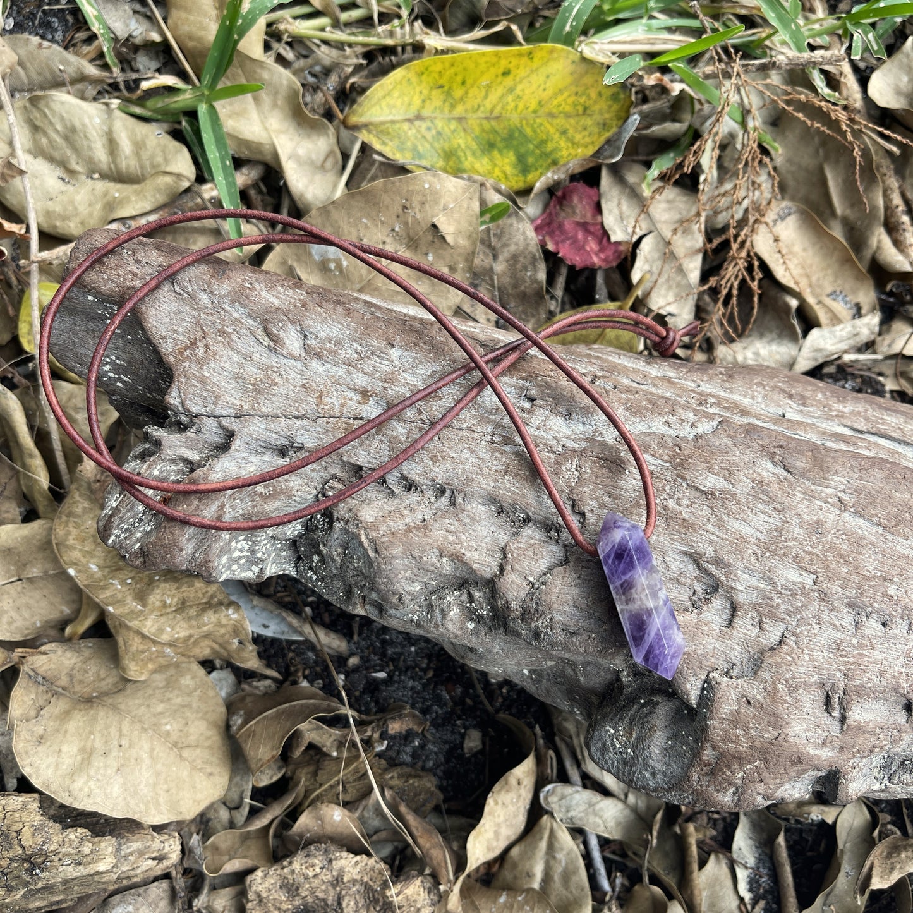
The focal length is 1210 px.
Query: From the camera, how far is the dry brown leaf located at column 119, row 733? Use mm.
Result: The depth is 306 mm.
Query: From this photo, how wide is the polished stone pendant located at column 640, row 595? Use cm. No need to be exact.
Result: Approximately 1 cm.
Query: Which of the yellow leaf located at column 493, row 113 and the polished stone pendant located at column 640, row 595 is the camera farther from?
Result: The yellow leaf is more distant.
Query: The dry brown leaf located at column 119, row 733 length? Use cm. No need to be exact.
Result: About 6 cm.
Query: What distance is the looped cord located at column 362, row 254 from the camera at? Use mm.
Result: 291 mm or so.
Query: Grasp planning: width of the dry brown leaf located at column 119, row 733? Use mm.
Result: Maybe 39 mm.
